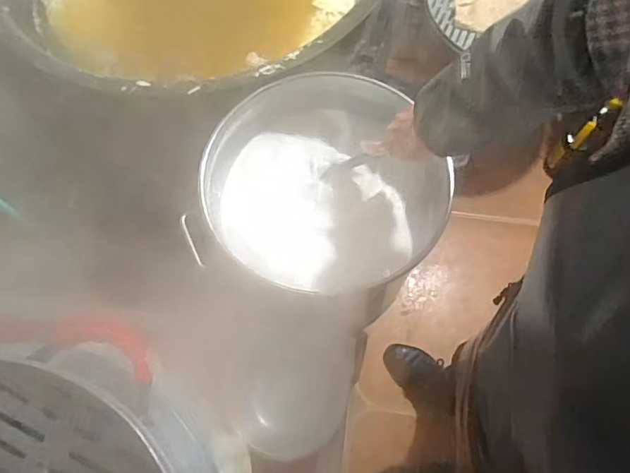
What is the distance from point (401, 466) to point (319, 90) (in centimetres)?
102.6

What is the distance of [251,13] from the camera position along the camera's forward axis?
100.4 centimetres

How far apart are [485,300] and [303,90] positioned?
3.090 feet

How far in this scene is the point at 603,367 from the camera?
9.80 inches

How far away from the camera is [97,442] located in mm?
445

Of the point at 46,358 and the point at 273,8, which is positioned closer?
the point at 46,358

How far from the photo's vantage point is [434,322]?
4.704 feet

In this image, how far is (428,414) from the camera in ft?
4.370

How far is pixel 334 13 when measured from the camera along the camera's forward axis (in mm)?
966

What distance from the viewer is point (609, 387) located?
0.242m

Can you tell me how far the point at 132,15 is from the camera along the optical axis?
96.0 cm

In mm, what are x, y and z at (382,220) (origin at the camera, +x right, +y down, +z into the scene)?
(112, -26, 814)

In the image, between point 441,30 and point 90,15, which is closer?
point 90,15

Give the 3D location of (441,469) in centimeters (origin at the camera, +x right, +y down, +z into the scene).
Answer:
(33.8, 61.9, 130.7)

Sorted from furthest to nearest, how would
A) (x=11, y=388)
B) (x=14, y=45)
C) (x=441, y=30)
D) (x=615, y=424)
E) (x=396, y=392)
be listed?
(x=396, y=392) → (x=441, y=30) → (x=14, y=45) → (x=11, y=388) → (x=615, y=424)

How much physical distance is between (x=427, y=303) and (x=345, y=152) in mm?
762

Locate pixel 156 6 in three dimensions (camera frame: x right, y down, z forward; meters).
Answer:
(-0.311, -0.453, 0.971)

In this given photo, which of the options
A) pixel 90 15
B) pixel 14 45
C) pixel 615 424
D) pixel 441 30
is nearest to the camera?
pixel 615 424

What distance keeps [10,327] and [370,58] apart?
2.468 feet

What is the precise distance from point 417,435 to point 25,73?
4.035 ft

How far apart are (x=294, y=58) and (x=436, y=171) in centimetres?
28.9

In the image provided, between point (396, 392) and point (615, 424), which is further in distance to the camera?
point (396, 392)

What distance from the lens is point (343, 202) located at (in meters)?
0.832
